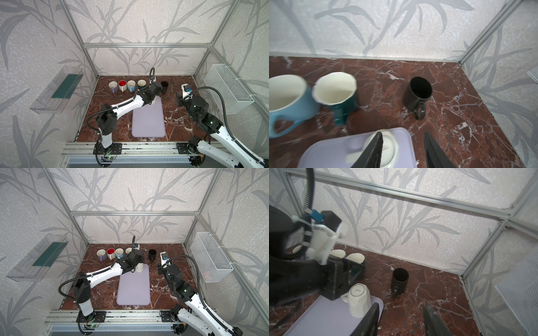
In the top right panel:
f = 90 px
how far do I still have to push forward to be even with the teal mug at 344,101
11.1 centimetres
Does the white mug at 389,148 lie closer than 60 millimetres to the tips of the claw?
no
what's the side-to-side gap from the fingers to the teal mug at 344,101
left by 12.8 centimetres
